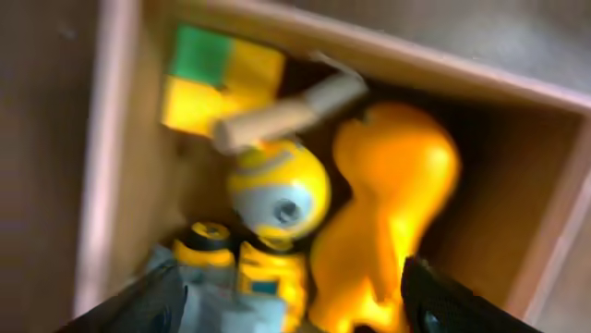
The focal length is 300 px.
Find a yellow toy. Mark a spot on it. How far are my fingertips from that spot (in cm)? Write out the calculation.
Where the fingertips would meet: pixel (293, 273), depth ≈ 9.5 cm
Yellow toy: pixel (271, 266), depth ≈ 17.4 cm
Forward = object depth − fingertip depth = 17.4 − 9.5 = 7.9 cm
Right of the fingertips ≈ -1.4 cm
Down from the fingertips ≈ 2.4 cm
Total distance = √(forward² + right² + down²) = √(7.9² + (-1.4)² + 2.4²) = 8.4 cm
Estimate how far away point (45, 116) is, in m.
0.188
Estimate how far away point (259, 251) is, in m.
0.177
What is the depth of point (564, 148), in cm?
12.5
